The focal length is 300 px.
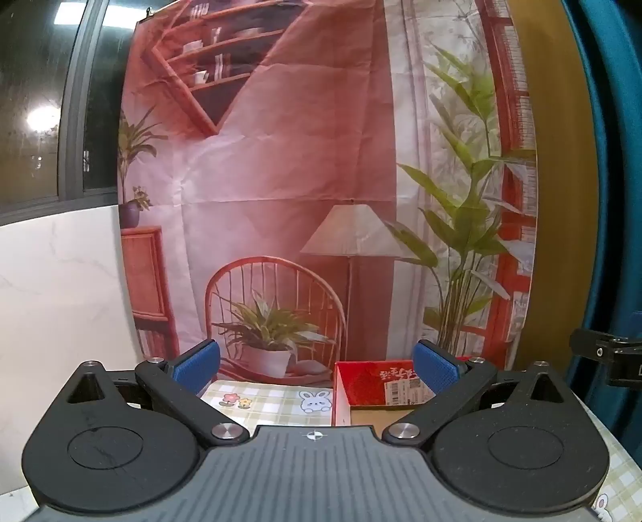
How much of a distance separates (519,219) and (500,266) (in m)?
0.127

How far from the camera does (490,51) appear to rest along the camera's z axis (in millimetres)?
490

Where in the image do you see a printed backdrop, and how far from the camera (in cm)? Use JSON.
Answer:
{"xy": [281, 181], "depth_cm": 67.1}

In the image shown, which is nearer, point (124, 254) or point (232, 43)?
point (232, 43)

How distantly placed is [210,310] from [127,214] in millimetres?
414

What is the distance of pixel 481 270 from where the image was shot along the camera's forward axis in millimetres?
660

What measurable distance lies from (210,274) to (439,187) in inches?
24.31

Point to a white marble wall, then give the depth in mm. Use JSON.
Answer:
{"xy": [60, 301], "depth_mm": 777}

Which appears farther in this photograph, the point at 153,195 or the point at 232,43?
the point at 153,195

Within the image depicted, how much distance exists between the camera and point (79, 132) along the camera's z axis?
840mm

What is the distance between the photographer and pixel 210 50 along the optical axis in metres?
0.602

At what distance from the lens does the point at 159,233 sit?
30.94 inches

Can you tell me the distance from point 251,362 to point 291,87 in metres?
0.729

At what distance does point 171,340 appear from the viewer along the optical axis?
2.877 feet

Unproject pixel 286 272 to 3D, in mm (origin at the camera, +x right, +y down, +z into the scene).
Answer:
(-67, 4, 725)

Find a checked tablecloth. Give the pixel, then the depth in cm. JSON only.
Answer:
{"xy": [265, 402], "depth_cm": 65.0}

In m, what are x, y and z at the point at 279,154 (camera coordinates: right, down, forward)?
(-0.081, -0.269, 0.655)

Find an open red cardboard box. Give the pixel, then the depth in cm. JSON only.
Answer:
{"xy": [377, 382], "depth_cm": 58.2}

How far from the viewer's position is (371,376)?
22.88 inches

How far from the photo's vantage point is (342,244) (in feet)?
2.245
